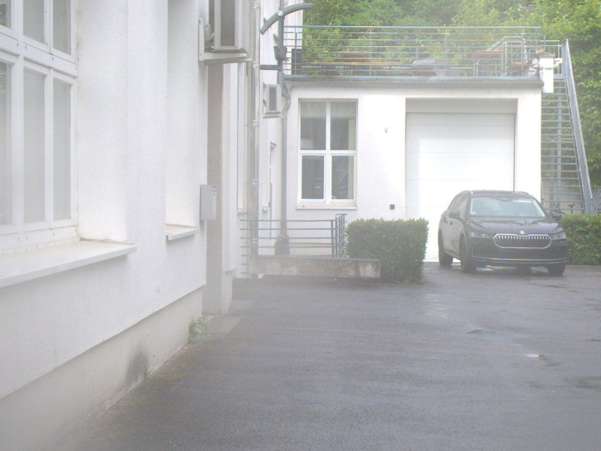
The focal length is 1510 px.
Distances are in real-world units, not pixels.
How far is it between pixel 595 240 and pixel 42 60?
78.1 feet

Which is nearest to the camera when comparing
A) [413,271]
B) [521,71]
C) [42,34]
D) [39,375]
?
[39,375]

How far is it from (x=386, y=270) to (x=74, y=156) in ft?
41.2

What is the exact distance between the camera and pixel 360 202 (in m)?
33.6

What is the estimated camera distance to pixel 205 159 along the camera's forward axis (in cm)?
1326

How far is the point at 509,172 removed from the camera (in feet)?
111

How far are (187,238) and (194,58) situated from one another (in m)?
2.25

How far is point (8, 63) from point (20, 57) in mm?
231

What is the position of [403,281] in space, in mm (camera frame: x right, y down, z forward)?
(1659, 895, 24243)

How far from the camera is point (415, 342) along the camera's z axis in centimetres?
1454

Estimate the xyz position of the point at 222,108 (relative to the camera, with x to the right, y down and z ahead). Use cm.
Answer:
(-85, -126, 1638)

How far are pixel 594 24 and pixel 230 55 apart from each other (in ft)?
106

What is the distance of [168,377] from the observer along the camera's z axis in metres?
11.2

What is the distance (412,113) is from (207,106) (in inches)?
792

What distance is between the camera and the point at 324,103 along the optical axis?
33.8 m

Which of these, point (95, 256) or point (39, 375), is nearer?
point (39, 375)

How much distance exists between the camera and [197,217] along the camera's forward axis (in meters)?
13.2

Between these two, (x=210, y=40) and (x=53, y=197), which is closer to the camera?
(x=53, y=197)

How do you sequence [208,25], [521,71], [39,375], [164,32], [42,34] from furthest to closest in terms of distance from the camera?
[521,71]
[208,25]
[164,32]
[42,34]
[39,375]

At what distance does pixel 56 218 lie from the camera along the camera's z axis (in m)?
8.86

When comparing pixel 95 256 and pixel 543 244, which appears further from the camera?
pixel 543 244

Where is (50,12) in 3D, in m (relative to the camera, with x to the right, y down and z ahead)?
(-1.47, -1.24, 8.90)

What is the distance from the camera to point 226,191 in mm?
13710
